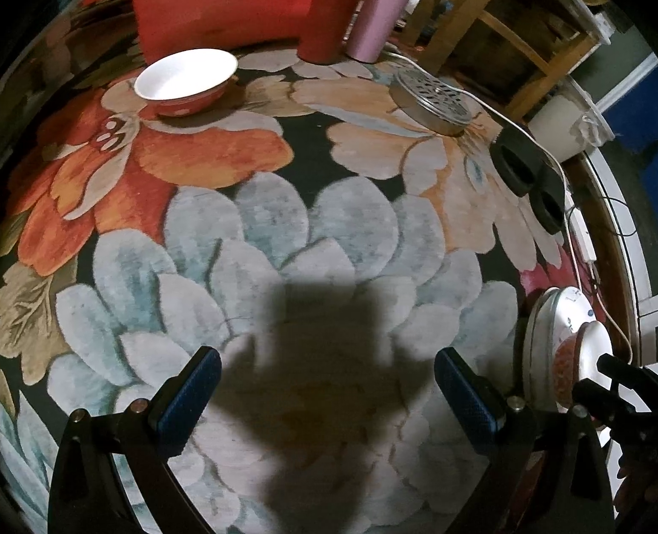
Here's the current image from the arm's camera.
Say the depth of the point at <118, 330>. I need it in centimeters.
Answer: 14 centimeters.
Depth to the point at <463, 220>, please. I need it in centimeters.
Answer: 27 centimeters.
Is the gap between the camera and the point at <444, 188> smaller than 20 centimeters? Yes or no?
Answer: No.
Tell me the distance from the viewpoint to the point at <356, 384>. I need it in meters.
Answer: 0.18 meters.
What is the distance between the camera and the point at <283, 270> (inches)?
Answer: 8 inches.
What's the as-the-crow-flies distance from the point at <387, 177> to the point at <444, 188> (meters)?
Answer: 0.08 meters.
